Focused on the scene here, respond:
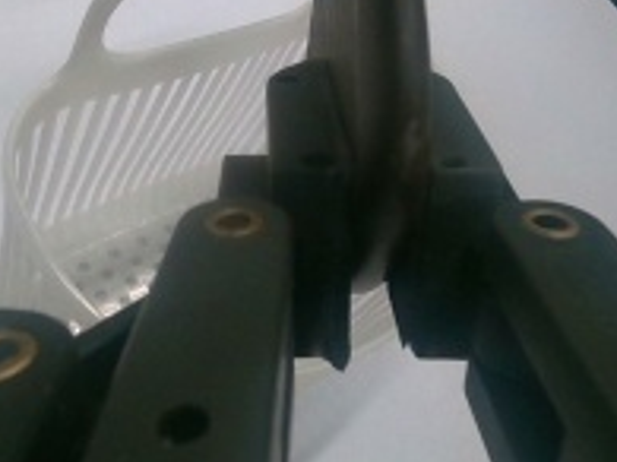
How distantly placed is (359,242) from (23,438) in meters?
0.048

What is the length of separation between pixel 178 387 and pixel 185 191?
20.9cm

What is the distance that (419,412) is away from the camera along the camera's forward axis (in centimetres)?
27.1

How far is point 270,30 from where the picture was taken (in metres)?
0.198

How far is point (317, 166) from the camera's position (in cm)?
9.0

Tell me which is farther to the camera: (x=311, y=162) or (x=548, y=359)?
(x=311, y=162)

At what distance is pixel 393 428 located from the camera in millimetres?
263

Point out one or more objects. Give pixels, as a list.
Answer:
- dark flat utensil (365, 45)

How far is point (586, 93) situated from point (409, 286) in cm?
39.9

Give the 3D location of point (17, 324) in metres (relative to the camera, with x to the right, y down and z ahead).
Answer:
(-0.028, 0.009, 0.066)

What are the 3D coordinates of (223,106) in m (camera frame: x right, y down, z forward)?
(-0.028, -0.042, 0.227)

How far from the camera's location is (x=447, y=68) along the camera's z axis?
1.264 ft

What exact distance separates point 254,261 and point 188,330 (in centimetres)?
1.3

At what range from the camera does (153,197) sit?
25.4 centimetres

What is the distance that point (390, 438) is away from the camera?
10.23 inches

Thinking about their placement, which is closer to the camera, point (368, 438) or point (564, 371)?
point (564, 371)

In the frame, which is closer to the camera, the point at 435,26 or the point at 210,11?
the point at 210,11

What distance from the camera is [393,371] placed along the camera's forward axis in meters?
0.274
